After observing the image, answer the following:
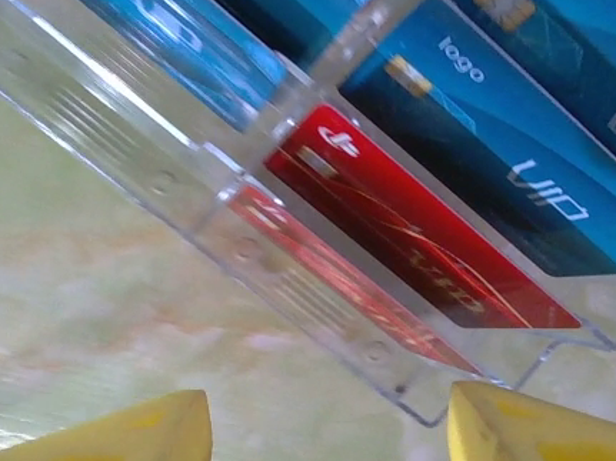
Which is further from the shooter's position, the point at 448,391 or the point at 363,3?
the point at 448,391

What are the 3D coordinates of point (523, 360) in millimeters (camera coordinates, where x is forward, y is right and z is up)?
(219, 84, -51)

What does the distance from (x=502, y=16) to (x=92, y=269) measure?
0.152m

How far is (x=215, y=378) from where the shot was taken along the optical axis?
20.3 cm

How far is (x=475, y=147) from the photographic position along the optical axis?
0.135m

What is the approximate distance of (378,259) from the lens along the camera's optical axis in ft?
0.593

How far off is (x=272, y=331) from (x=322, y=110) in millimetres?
100

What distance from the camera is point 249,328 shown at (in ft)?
0.665

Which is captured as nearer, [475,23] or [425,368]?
[475,23]

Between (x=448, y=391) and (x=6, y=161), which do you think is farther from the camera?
(x=448, y=391)

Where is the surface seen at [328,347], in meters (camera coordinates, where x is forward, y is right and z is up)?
(0.207, 0.007, -0.043)

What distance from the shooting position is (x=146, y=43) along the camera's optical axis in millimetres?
158

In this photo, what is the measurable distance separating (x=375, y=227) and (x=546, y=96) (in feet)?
0.213

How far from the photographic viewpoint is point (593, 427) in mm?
73

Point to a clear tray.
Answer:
(129,143)

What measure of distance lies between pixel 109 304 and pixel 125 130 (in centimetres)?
6.0

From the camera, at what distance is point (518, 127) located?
0.122 m

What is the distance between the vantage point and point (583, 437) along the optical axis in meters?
0.072
